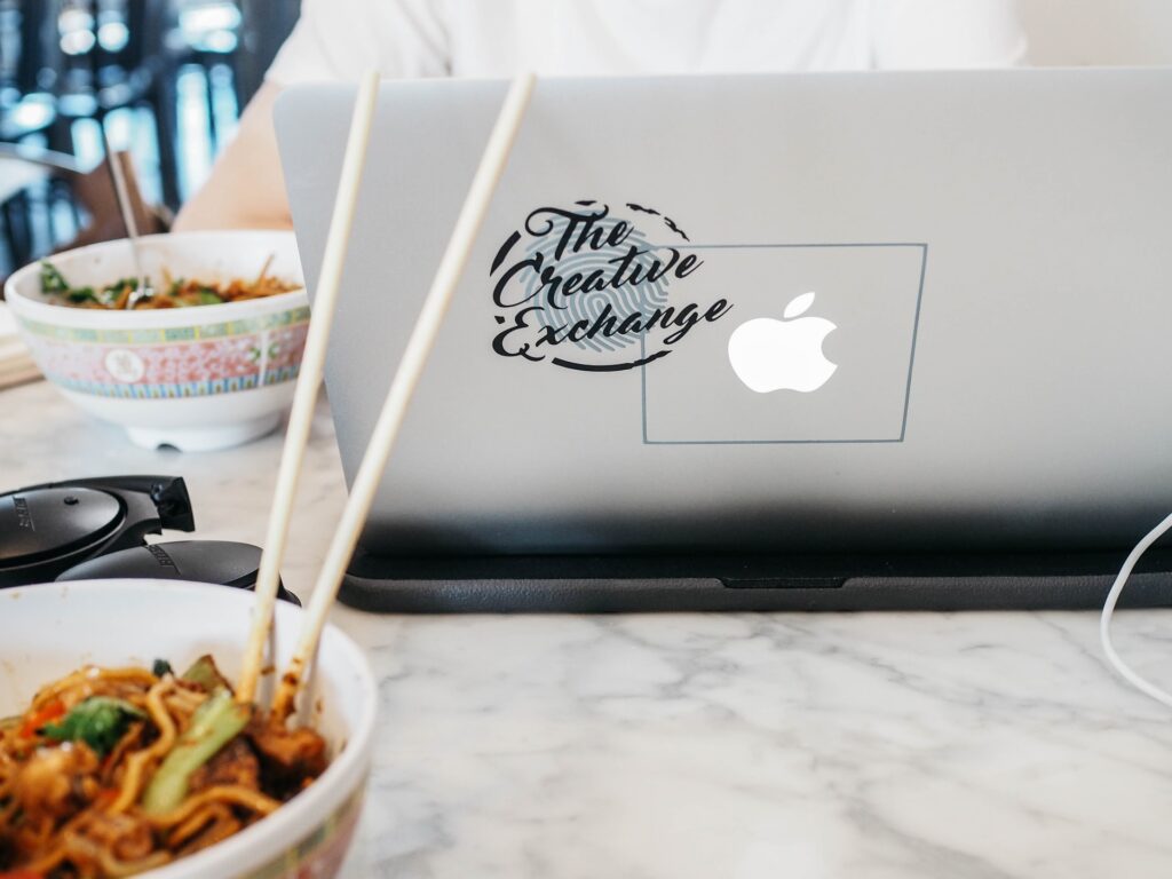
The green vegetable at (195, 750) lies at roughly 43 centimeters from the camera.
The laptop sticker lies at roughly 57 centimeters from the camera.
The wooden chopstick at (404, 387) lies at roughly 44 centimeters from the camera.
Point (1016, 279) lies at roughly 56 centimeters from the camera.
